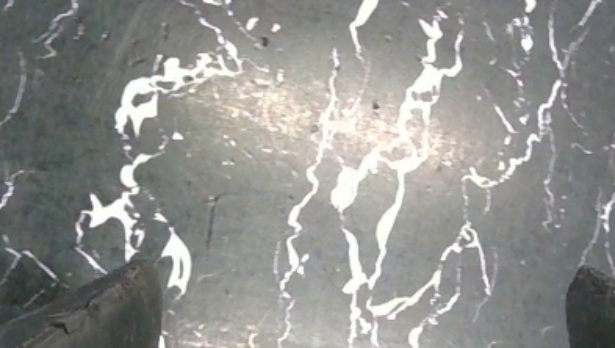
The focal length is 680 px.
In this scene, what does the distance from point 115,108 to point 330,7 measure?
11.5 centimetres

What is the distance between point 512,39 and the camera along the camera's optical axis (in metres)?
0.364

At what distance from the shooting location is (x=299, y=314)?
1.099 feet

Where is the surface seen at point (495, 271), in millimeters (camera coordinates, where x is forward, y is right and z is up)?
(359, 103, -53)

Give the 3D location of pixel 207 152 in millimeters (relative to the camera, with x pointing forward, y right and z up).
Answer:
(326, -46, 10)

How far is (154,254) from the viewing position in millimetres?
320

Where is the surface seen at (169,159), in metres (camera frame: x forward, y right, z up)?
(0.322, -0.063, 0.007)

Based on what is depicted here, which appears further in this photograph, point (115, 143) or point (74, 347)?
point (115, 143)

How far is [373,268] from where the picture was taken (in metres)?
0.344

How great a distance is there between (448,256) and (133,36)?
0.621ft

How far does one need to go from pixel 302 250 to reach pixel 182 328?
6.8 centimetres

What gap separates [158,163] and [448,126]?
0.148 m

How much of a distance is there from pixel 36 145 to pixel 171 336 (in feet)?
0.344

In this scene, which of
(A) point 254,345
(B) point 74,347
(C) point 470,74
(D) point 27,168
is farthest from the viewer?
(C) point 470,74

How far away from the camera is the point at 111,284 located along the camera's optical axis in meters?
0.133

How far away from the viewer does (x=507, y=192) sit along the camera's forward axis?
1.186 feet

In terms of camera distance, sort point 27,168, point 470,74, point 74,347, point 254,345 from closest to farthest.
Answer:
point 74,347 → point 27,168 → point 254,345 → point 470,74

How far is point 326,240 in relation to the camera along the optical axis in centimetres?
33.9

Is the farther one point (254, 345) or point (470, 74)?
point (470, 74)

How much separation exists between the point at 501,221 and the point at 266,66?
150 mm

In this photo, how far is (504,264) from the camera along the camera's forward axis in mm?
360

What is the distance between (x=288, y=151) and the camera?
0.335 metres

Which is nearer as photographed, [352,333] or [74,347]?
[74,347]
